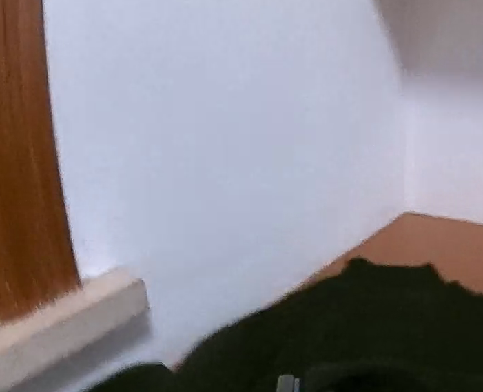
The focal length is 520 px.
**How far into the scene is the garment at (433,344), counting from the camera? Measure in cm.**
About 41.4 cm.

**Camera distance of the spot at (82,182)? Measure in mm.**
About 350 mm.

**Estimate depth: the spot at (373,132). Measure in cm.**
About 67.7 cm.

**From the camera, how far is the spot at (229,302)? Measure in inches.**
About 19.2 in.

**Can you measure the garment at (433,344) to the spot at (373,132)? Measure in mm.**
About 341 mm.

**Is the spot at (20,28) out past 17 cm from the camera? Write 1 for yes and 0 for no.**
1

